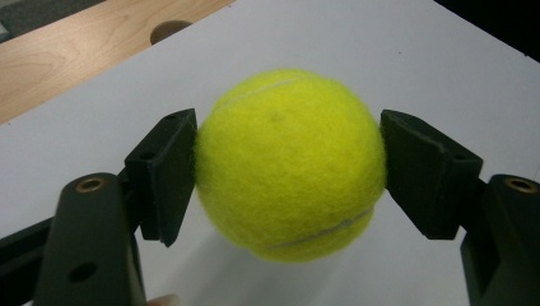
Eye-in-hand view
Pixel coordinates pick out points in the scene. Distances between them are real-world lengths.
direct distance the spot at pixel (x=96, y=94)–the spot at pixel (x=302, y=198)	188mm.
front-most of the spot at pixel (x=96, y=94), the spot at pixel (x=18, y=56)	The spot at pixel (x=96, y=94).
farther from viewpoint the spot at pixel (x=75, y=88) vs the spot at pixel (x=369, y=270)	The spot at pixel (x=75, y=88).
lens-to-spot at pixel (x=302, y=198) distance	85mm.
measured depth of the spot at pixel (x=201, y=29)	247mm.
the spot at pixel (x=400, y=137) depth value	96mm.
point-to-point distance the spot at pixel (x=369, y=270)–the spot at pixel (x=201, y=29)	233mm.
